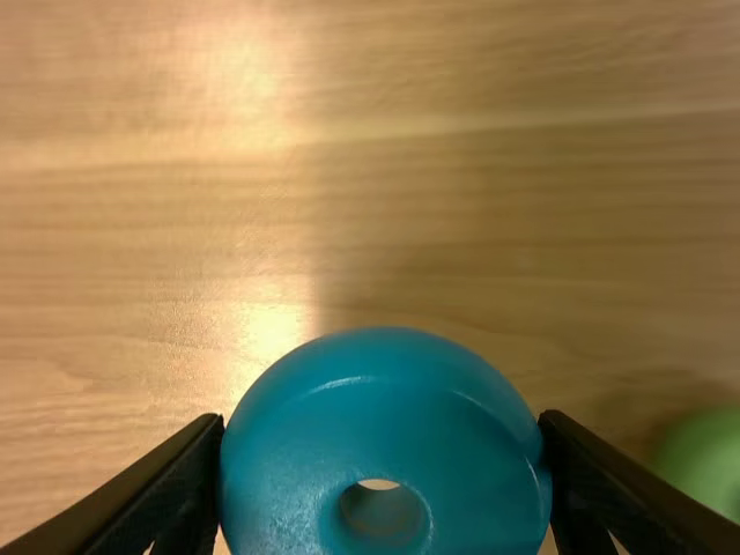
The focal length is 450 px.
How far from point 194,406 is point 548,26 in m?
0.173

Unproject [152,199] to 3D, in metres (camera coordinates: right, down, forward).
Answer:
(-0.075, -0.026, 0.152)

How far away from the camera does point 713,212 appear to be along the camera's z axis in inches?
5.71

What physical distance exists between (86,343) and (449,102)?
0.150 m

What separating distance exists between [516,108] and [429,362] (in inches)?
4.00

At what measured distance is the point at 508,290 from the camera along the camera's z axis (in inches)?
5.92

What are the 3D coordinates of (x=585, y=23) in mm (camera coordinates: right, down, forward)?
(66, -79, 140)

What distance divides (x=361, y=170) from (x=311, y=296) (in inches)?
1.78

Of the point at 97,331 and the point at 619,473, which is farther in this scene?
the point at 97,331

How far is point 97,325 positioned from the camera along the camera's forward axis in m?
0.157

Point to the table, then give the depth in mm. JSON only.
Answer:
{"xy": [128, 266], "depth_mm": 155}

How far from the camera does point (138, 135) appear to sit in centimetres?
15.0

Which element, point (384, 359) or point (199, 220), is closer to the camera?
point (384, 359)

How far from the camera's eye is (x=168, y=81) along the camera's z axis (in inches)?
5.81

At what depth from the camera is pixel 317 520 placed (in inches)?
3.12

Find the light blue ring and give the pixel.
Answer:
(387,409)

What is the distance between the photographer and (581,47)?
0.141 m

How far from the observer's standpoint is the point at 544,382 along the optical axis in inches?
6.03
